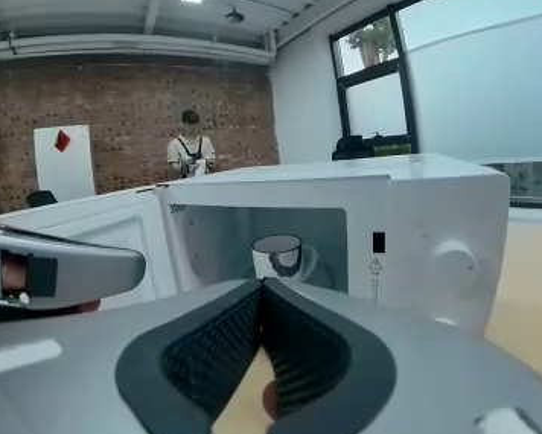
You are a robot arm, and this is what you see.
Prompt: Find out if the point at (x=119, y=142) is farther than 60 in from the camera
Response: yes

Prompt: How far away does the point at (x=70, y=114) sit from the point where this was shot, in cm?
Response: 196.9

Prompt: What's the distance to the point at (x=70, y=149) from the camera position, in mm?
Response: 1639

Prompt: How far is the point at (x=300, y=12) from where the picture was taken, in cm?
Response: 220.6

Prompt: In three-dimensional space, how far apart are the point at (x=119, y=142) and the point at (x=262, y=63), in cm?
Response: 232.3

